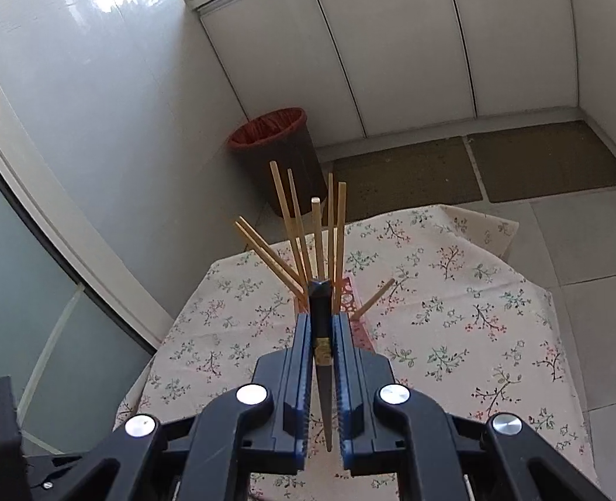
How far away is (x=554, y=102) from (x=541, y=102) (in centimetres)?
5.3

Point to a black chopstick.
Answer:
(322,370)

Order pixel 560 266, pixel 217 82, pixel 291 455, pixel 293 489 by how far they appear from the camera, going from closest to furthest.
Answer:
pixel 291 455 → pixel 293 489 → pixel 560 266 → pixel 217 82

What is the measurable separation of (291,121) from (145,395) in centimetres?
94.5

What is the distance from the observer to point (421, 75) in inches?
40.33

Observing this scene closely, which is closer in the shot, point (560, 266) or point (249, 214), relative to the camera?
point (560, 266)

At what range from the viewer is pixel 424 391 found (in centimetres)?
38.5

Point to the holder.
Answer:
[359,317]

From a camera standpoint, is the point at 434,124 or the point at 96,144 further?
the point at 434,124

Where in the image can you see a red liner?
(263, 129)

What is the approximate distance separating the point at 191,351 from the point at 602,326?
79.7 cm

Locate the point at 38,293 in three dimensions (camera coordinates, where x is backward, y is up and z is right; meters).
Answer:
(-0.424, -0.068, -0.402)

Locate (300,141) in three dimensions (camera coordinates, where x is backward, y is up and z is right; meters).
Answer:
(-1.049, 0.325, -0.023)

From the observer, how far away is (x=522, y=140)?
1044mm

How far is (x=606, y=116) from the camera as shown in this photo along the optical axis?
2.463 ft

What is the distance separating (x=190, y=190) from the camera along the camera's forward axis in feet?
3.109

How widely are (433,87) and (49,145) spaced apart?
1097 mm

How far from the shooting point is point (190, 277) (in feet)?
2.986

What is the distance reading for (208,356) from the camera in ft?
1.805

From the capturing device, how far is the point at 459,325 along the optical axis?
428 mm
